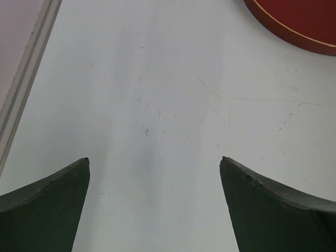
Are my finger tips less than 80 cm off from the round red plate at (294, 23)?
Yes
